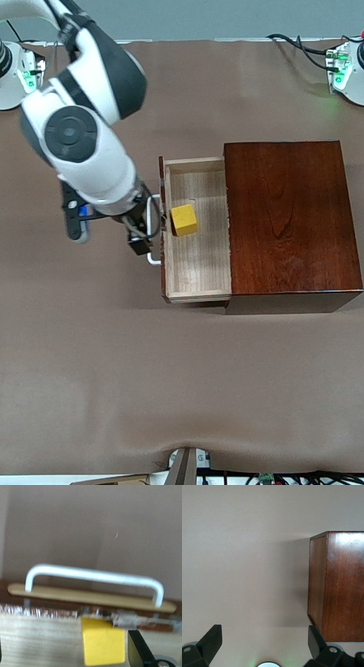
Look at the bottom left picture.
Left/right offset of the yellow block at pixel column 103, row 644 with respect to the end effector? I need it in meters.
0.040 to the right
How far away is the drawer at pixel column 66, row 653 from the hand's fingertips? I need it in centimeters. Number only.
16.4
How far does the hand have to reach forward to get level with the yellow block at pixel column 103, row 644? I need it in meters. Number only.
0.077
